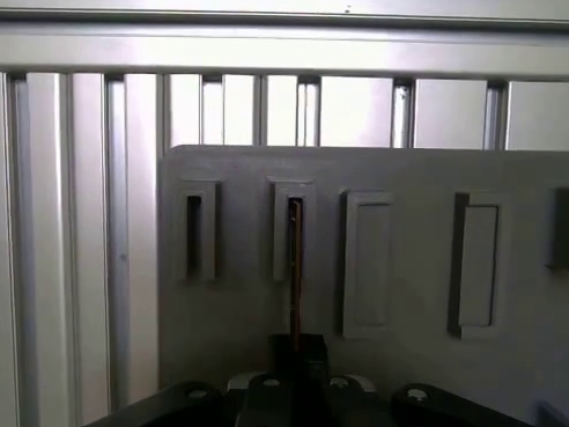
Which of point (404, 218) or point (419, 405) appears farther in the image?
point (404, 218)

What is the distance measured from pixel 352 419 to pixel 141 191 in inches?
5.05

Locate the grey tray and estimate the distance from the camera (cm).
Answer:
(236,315), 18.4 cm

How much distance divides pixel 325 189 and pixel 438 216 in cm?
4.7

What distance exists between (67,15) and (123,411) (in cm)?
15.8

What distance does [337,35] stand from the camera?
0.622 feet

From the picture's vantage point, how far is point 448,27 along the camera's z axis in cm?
19.5

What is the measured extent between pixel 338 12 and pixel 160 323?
0.146 m

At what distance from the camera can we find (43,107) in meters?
0.181

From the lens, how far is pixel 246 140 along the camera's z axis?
18.7cm

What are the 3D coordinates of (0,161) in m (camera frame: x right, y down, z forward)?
(-0.117, -0.021, 0.181)

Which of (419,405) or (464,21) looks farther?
(464,21)

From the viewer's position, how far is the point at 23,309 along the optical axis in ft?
0.614

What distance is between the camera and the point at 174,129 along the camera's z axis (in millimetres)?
186

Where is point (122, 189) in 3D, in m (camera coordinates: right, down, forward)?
(-0.068, -0.010, 0.187)

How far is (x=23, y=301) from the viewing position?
18.7 cm

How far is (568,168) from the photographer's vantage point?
0.627 feet
